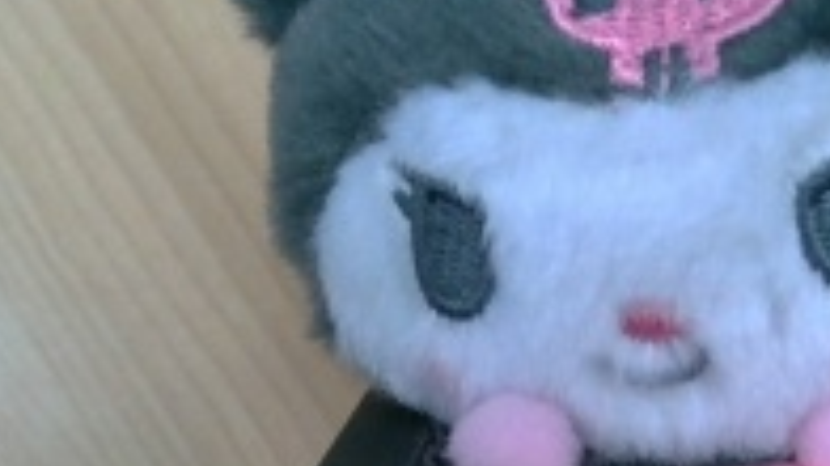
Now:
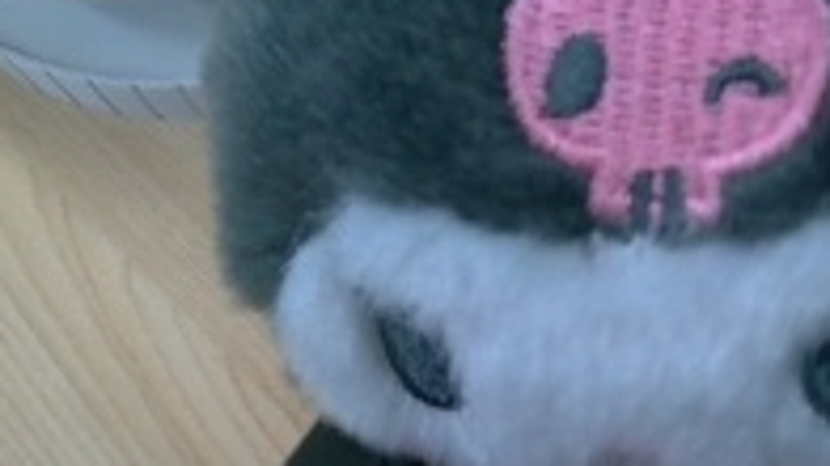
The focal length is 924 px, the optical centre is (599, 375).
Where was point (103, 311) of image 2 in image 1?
out of view
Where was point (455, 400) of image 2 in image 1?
moved
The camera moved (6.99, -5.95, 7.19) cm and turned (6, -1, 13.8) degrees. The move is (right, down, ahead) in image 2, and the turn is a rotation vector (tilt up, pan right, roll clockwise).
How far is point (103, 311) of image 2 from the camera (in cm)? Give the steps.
Same point in image 1: out of view, so can't triangulate
Depth ≈ 20.8 cm
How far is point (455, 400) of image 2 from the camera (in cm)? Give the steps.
Same point in image 1: it moved, so can't triangulate
Depth ≈ 7.1 cm
